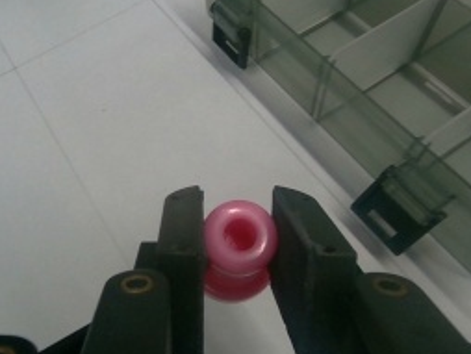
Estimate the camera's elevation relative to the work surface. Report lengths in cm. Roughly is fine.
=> approx. 17 cm
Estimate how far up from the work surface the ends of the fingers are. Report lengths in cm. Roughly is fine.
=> approx. 6 cm
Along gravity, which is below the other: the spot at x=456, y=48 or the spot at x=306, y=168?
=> the spot at x=306, y=168
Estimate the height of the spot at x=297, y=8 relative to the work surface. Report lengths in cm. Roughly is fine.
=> approx. 2 cm
